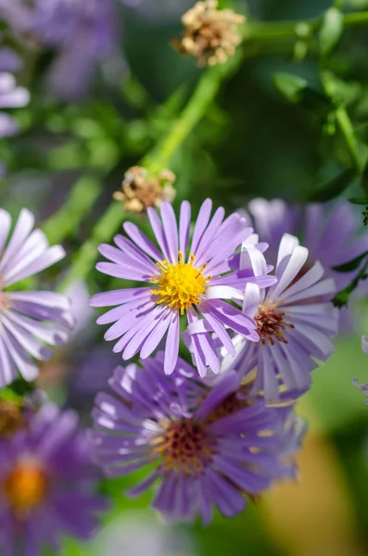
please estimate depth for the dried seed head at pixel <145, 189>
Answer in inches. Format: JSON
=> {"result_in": 6.9}
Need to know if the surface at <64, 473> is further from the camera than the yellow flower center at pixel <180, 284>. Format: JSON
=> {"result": true}
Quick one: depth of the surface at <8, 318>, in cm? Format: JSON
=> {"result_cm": 17.1}
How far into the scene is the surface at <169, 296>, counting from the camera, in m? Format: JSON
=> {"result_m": 0.159}
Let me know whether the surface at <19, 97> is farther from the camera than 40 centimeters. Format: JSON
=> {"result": false}
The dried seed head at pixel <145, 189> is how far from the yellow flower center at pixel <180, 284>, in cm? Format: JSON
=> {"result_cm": 2.4}
